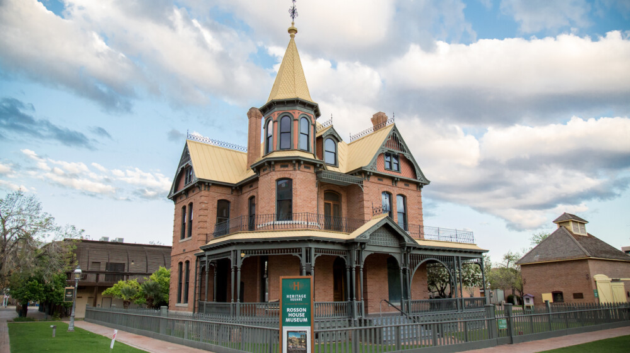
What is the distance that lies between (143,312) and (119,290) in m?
13.0

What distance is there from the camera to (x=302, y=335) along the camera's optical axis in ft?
31.8

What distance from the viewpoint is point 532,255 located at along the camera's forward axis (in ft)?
120

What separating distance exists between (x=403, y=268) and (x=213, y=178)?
40.1 feet

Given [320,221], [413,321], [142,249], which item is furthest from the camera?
[142,249]

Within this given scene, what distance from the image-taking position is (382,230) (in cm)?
2058

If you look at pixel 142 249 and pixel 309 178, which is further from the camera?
pixel 142 249

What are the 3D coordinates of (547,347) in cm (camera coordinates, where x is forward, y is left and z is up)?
(1548, -851, -623)

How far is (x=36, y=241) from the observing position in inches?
1239

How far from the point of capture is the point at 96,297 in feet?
130

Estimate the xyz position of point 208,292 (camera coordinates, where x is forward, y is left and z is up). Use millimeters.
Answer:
(25000, 6270, -6865)

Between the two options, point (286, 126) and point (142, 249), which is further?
point (142, 249)

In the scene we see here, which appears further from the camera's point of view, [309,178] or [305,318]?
[309,178]

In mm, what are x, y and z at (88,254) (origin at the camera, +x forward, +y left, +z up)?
(40750, 21804, -7551)

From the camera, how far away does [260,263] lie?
2234 centimetres

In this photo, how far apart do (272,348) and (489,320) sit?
8819 millimetres

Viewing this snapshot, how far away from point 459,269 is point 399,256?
498cm

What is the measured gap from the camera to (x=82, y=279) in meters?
38.3

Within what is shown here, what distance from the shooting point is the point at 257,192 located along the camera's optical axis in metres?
24.1

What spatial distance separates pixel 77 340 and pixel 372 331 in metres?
13.6

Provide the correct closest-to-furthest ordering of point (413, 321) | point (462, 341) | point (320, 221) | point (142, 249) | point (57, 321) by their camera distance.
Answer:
1. point (462, 341)
2. point (413, 321)
3. point (320, 221)
4. point (57, 321)
5. point (142, 249)

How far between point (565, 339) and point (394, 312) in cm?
716

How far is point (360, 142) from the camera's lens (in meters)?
27.7
